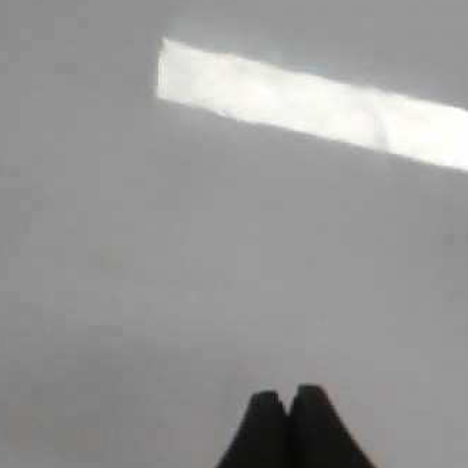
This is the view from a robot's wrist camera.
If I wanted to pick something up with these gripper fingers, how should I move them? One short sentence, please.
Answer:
Open the fingers first, lower them slowly around the item, then close them gently.
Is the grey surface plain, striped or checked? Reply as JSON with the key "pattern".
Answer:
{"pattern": "plain"}
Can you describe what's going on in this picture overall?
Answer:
The view is mostly a smooth, slightly blurry grey surface, with a bright white band slanting across the upper part. Two dark gripper tips poke in from the bottom edge, and no loose item is clearly visible between them.
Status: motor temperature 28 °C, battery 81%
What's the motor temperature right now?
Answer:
28 °C
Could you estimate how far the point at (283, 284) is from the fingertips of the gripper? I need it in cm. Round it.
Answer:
8 centimeters.
